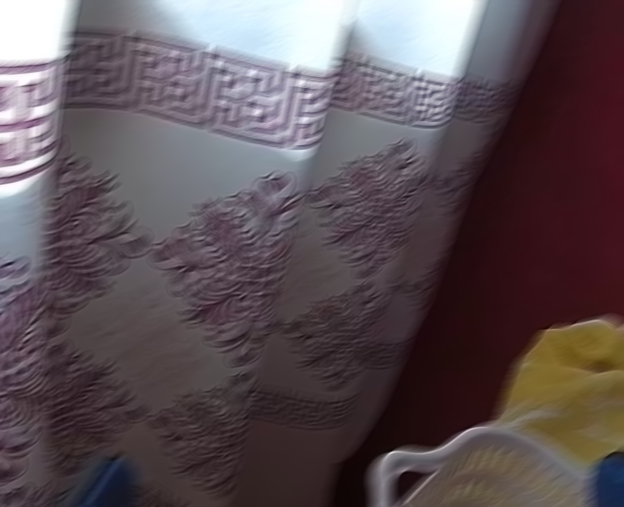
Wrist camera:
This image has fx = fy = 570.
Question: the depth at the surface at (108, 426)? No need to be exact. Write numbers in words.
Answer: four hundred sixty-five millimetres

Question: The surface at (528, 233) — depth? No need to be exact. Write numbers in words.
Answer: nine hundred eight millimetres

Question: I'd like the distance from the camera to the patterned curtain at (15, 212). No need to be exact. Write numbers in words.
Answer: two hundred nineteen millimetres

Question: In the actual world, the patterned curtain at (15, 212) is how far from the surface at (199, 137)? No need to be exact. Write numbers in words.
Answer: one hundred fifty-eight millimetres

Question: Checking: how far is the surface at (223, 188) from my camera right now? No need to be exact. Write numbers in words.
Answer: three hundred sixty-nine millimetres

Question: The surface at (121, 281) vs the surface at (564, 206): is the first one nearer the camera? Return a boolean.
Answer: true

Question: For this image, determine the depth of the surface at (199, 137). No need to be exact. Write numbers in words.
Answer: three hundred fifty-seven millimetres

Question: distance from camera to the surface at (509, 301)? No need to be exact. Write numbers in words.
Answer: nine hundred thirty-eight millimetres

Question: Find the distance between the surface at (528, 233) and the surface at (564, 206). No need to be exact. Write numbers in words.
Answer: seventy-eight millimetres

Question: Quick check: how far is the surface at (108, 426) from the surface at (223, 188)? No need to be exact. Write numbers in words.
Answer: two hundred forty-eight millimetres

